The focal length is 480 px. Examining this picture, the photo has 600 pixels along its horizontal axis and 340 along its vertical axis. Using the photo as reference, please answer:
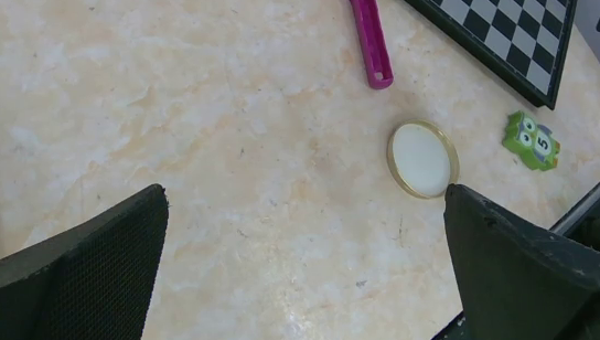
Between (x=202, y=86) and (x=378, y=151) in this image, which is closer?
(x=202, y=86)

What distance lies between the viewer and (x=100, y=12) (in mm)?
401

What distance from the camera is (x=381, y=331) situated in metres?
0.427

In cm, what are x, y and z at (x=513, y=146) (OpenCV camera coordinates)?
(25.1, -2.8, 55.5)

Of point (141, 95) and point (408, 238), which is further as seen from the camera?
point (408, 238)

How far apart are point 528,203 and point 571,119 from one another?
16.8 centimetres

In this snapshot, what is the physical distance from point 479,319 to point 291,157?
32.4 centimetres

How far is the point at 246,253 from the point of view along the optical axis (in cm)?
39.6

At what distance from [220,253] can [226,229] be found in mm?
20

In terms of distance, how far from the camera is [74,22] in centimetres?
38.9

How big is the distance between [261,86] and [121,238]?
34.7 cm

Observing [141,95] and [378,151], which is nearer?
[141,95]

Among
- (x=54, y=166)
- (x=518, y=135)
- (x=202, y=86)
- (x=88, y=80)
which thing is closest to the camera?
(x=54, y=166)

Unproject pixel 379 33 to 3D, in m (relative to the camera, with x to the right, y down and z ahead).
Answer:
(0.084, -0.144, 0.493)

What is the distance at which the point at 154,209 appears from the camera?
0.448 feet

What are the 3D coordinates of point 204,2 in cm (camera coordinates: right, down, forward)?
(-9.1, -16.0, 44.7)

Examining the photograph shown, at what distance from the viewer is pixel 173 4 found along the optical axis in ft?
1.415

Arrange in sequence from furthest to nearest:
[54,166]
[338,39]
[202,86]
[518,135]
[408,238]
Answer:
[518,135] → [338,39] → [408,238] → [202,86] → [54,166]

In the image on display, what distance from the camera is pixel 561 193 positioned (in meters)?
0.580

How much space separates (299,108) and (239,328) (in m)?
0.203

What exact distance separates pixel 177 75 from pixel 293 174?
0.446 ft

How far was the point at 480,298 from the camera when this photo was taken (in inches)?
4.71

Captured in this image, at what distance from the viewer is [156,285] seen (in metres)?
0.361
